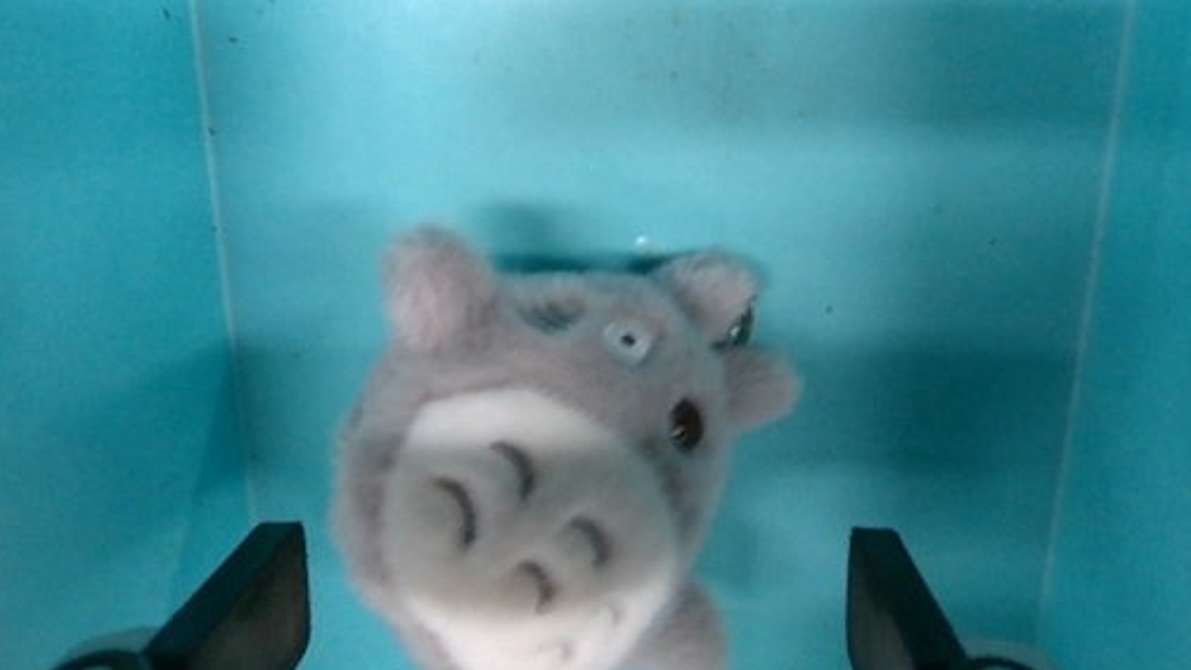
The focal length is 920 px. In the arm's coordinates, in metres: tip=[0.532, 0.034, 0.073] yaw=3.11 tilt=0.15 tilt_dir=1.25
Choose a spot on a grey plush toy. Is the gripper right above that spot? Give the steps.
Grey plush toy: pixel (545, 472)
Where the gripper would land: (578, 571)
Error right in the image ≈ -0.006 m
Error up in the image ≈ 0.017 m
Image right, in the arm's axes = (cos(yaw), sin(yaw)) = (cos(3.11), sin(3.11)) = (-1.000, 0.032)
Image up, in the arm's axes = (-sin(yaw), cos(yaw)) = (-0.032, -1.000)
Move = error right * image right + error up * image up = -0.006 * (-1.000, 0.032) + 0.017 * (-0.032, -1.000) = (0.005, -0.017) m
New position = tip + move = (0.532, 0.034) + (0.005, -0.017) = (0.537, 0.017) m
Length of the move = sqrt(0.005^2 + (-0.017)^2) = 0.018 m
Lined up (within 0.02 m)? 0.018 < 0.02, so yes
